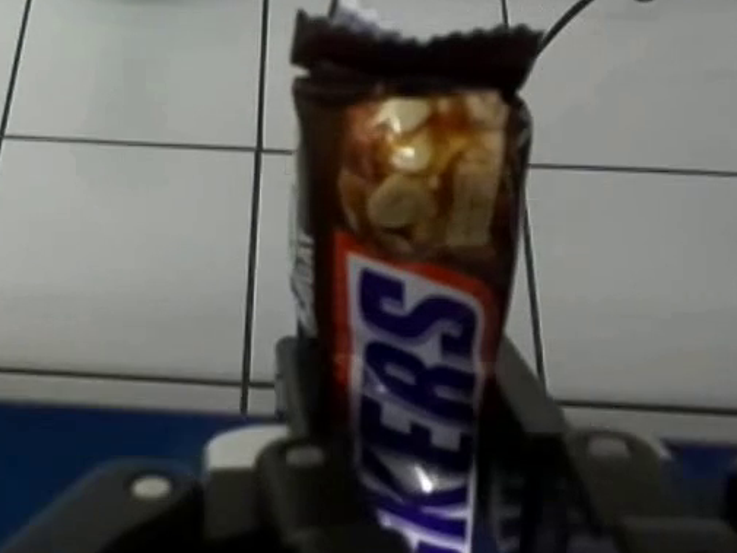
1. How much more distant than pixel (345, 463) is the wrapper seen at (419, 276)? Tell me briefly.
Roughly 2.1 cm.
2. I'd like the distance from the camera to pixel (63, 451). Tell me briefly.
Maybe 33.7 cm.
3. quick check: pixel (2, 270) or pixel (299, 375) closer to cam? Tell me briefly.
The nearer one is pixel (299, 375).
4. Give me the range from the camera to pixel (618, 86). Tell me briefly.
Estimated at 86.9 cm.
